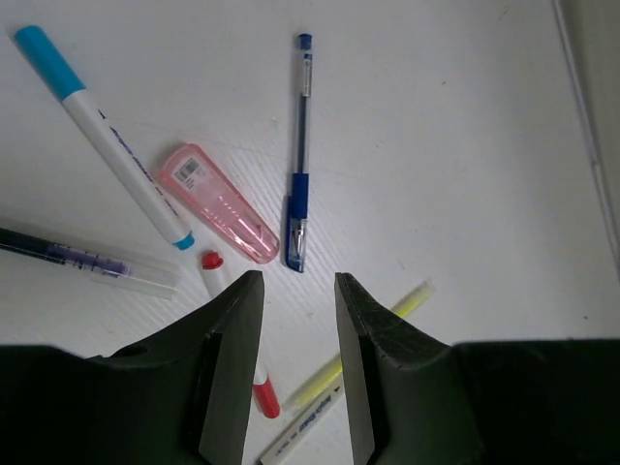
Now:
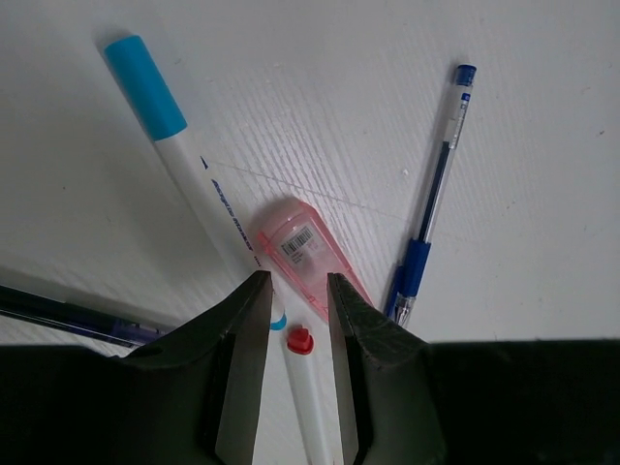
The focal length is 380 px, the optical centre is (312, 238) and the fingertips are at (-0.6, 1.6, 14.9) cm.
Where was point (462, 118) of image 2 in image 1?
[309, 73]
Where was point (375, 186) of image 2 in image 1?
[252, 133]
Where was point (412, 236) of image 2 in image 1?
[293, 171]
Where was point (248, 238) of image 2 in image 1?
[148, 173]
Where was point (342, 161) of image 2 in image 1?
[220, 114]
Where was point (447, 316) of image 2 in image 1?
[345, 240]
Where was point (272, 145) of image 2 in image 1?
[159, 104]
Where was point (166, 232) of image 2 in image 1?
[80, 170]
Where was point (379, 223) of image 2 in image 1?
[262, 162]
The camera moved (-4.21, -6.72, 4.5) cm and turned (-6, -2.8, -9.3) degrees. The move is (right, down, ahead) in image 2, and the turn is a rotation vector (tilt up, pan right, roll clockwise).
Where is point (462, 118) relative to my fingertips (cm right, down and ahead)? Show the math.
In image 1: (309, 73)
Lens distortion: small
Corrected for the turn = (309, 73) rotated by (6, 2.8, 9.3) degrees = (359, 26)
Parallax in x = 359 - 462 = -103 px
Pixels from centre = 359 - 312 = 47 px
Depth = (focal length * move right - pixels from centre * move ahead) / parallax = (380 * (-4.21) - 47 * 4.5) / (-103) = (-1599.8 - 211.5) / (-103) = -1811.3 / (-103) = 17.6 cm
Right of the camera = (x - centre x) * depth / focal length = (462 - 312) * 17.6 / 380 = 6.9 cm
Down from the camera = (y - centre y) * depth / focal length = (118 - 238) * 17.6 / 380 = -5.6 cm
From the fingertips = (right, down, depth) - fingertips = (6.9, -5.6, 17.6) - (-0.6, 1.6, 14.9) = (7.5, -7.2, 2.7) cm
Between the fingers? no
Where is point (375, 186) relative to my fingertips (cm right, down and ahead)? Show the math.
In image 1: (252, 133)
Lens distortion: small
Corrected for the turn = (252, 133) rotated by (6, 2.8, 9.3) degrees = (291, 82)
Parallax in y = 82 - 186 = -104 px
Pixels from centre = 82 - 238 = -156 px
Depth = (focal length * move down - pixels from centre * move ahead) / parallax = (380 * (-6.72) - (-156) * 4.5) / (-104) = (-2553.6 - (-702)) / (-104) = -1851.6 / (-104) = 17.8 cm
Right of the camera = (x - centre x) * depth / focal length = (375 - 312) * 17.8 / 380 = 3.0 cm
Down from the camera = (y - centre y) * depth / focal length = (186 - 238) * 17.8 / 380 = -2.4 cm
From the fingertips = (right, down, depth) - fingertips = (3.0, -2.4, 17.8) - (-0.6, 1.6, 14.9) = (3.6, -4.0, 2.9) cm
Between the fingers? no
